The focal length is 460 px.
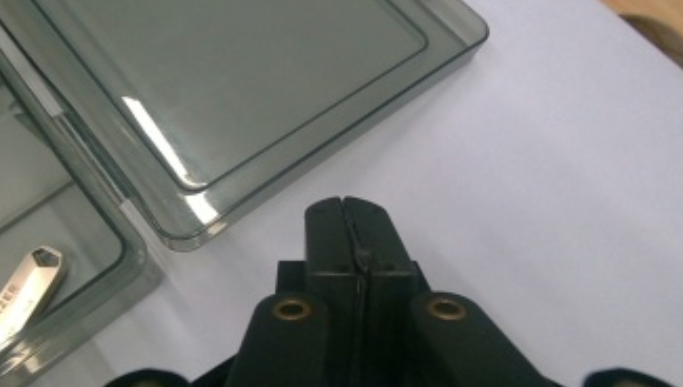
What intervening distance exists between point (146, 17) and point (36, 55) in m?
0.042

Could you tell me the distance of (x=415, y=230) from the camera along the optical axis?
0.506 feet

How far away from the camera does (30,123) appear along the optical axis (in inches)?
4.37

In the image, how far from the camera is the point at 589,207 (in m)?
0.165

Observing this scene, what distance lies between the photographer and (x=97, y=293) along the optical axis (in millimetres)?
100

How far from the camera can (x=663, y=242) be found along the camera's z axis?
16.3cm

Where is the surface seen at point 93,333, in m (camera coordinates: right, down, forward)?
(-0.074, 0.042, 0.130)

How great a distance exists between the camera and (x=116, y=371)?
12.9cm

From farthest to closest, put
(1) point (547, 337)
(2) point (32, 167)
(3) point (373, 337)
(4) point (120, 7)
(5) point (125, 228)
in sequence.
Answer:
(4) point (120, 7), (1) point (547, 337), (2) point (32, 167), (5) point (125, 228), (3) point (373, 337)

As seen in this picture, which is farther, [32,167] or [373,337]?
[32,167]

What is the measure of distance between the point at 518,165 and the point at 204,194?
109mm

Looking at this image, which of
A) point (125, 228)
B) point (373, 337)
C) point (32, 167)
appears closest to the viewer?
point (373, 337)

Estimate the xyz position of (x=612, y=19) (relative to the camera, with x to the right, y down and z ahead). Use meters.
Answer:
(0.108, -0.069, 0.194)

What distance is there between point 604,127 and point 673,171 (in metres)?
0.028

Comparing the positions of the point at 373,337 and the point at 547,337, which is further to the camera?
the point at 547,337

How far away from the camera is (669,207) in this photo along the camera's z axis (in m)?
0.168

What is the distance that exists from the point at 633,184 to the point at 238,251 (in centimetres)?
14.0

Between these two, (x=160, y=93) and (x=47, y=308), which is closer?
(x=47, y=308)

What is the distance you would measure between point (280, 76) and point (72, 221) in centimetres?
8.7

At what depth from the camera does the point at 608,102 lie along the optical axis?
18.0 centimetres

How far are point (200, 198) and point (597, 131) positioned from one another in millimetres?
145

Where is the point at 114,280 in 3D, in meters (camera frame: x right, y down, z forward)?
(-0.053, 0.020, 0.101)

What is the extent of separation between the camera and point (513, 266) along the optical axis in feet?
0.506
